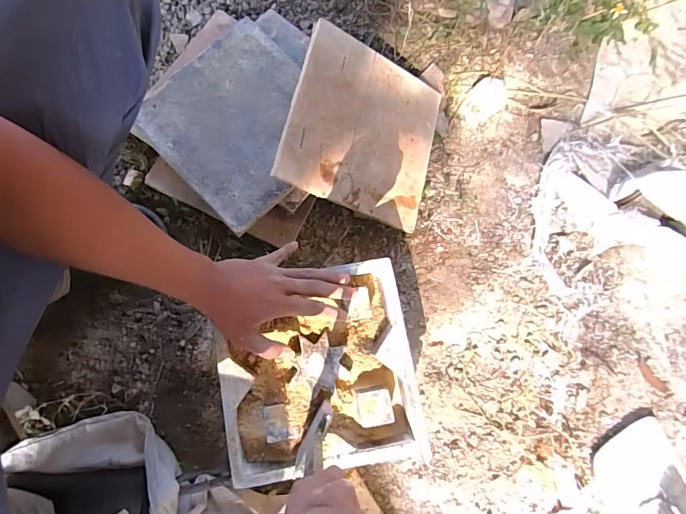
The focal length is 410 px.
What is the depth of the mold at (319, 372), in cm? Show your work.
Edge pixels: (331, 269), (361, 468)
True size ≈ 24.6 cm
Apparent size = √((361 - 331)² + (468 - 269)²) = 201 px
Depth = focal length · true size / apparent size = 410 · 24.6 / 201 = 50.2 cm
